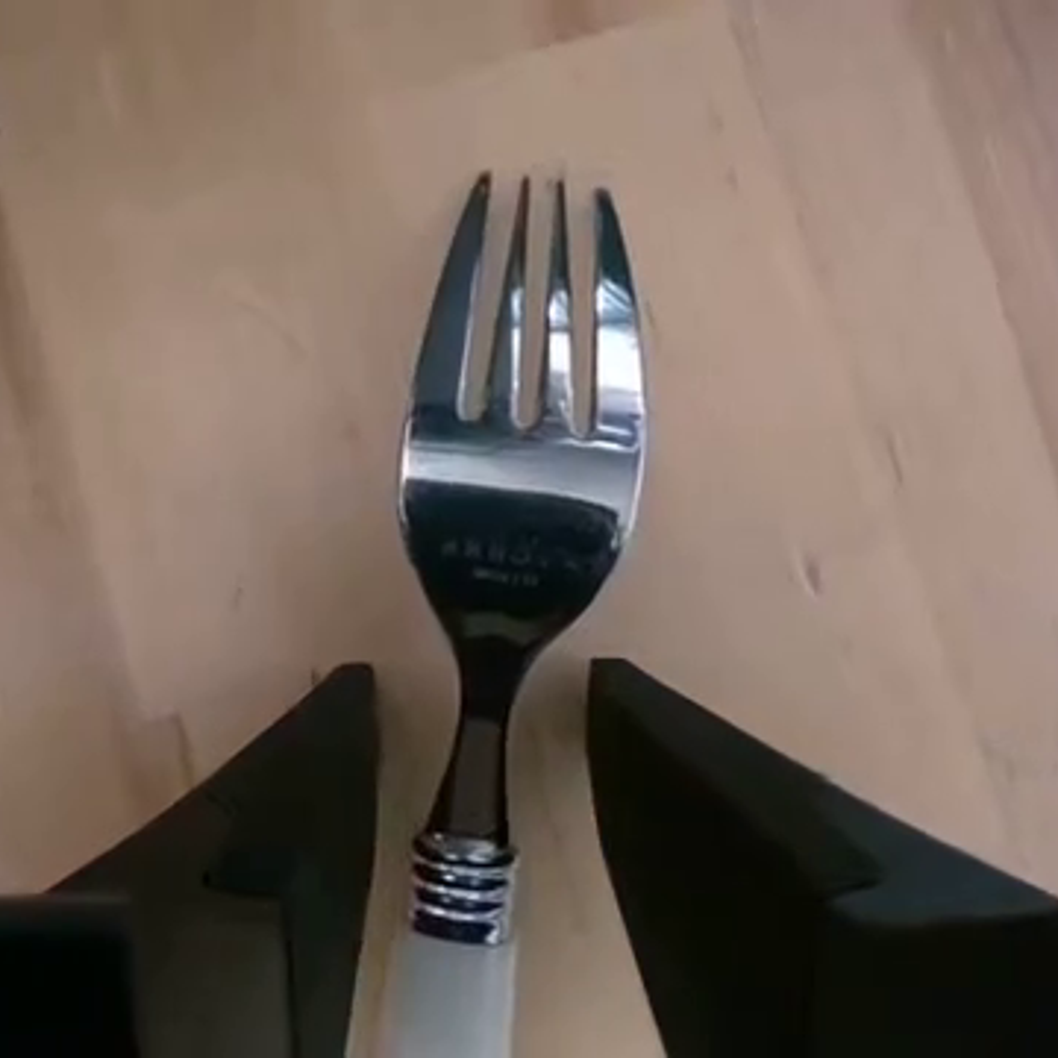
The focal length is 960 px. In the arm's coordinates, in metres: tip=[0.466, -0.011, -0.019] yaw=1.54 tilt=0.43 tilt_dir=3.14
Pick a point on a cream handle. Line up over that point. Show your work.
Cream handle: pixel (454, 1000)
Spot straight below the gripper: (492, 694)
Error right in the picture ≈ -0.005 m
Error up in the picture ≈ -0.026 m
Picture right, in the arm's axes = (cos(yaw), sin(yaw)) = (cos(1.54), sin(1.54)) = (0.031, 1.000)
Picture up, in the arm's axes = (-sin(yaw), cos(yaw)) = (-1.000, 0.031)
Move = error right × picture right + error up × picture up = -0.005 × (0.031, 1.000) + (-0.026) × (-1.000, 0.031) = (0.026, -0.006) m
Target = tip + move = (0.466, -0.011) + (0.026, -0.006) = (0.492, -0.017) m
Distance to move = √(0.026² + (-0.006)²) = 0.027 m
Lined up before moving (within 0.02 m)? 0.027 ≥ 0.02, so no
